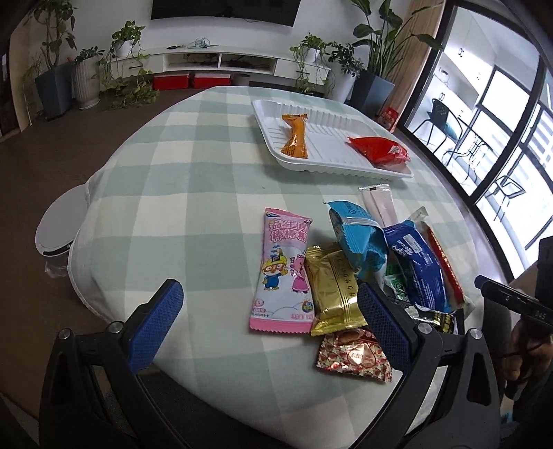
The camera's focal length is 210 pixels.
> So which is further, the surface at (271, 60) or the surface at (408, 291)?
The surface at (271, 60)
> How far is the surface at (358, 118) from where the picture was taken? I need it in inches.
19.9 inches
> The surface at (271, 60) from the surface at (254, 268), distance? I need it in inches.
81.7 inches
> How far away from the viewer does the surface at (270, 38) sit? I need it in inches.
59.9 inches
